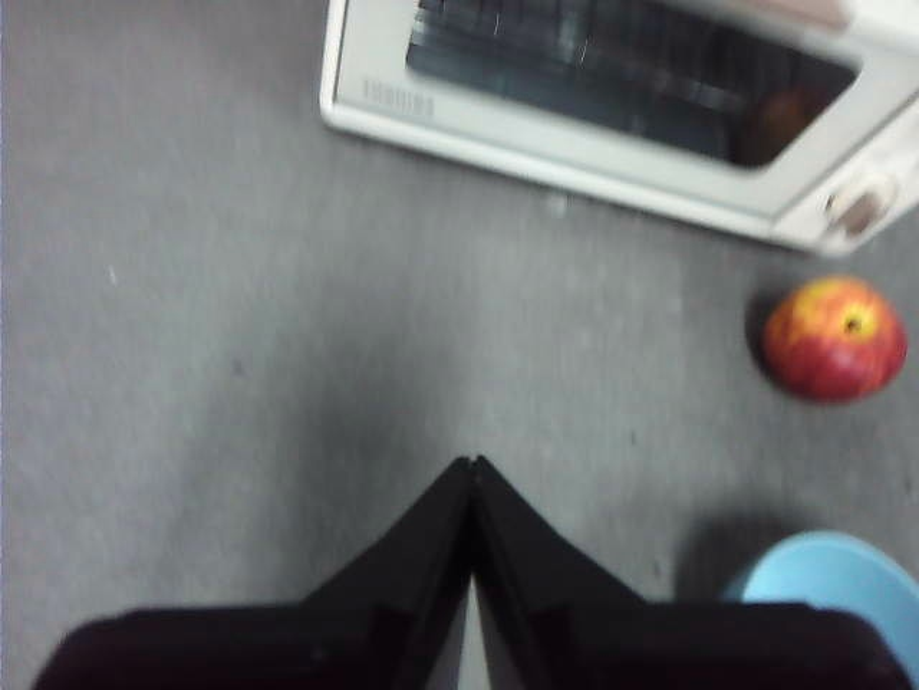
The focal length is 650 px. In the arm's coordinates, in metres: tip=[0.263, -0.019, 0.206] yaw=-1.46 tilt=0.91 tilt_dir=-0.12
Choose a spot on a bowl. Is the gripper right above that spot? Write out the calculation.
Bowl: pixel (840, 578)
Spot straight below the gripper: (346, 626)
Offset right in the image ≈ 0.236 m
Offset up in the image ≈ 0.025 m
Image right, in the arm's axes = (cos(yaw), sin(yaw)) = (cos(-1.46), sin(-1.46)) = (0.111, -0.994)
Image up, in the arm's axes = (-sin(yaw), cos(yaw)) = (0.994, 0.111)
Move = offset right * image right + offset up * image up = 0.236 * (0.111, -0.994) + 0.025 * (0.994, 0.111) = (0.051, -0.232) m
Target = tip + move = (0.263, -0.019) + (0.051, -0.232) = (0.314, -0.251) m
Length of the move = sqrt(0.051^2 + (-0.232)^2) = 0.238 m
Lined up (within 0.02 m)? 0.238 >= 0.02, so no
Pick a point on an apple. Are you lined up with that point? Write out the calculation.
Apple: pixel (832, 338)
Spot straight below the gripper: (346, 626)
Offset right in the image ≈ 0.262 m
Offset up in the image ≈ 0.159 m
Image right, in the arm's axes = (cos(yaw), sin(yaw)) = (cos(-1.46), sin(-1.46)) = (0.111, -0.994)
Image up, in the arm's axes = (-sin(yaw), cos(yaw)) = (0.994, 0.111)
Move = offset right * image right + offset up * image up = 0.262 * (0.111, -0.994) + 0.159 * (0.994, 0.111) = (0.187, -0.243) m
Target = tip + move = (0.263, -0.019) + (0.187, -0.243) = (0.450, -0.262) m
Length of the move = sqrt(0.187^2 + (-0.243)^2) = 0.307 m
Lined up (within 0.02 m)? 0.307 >= 0.02, so no
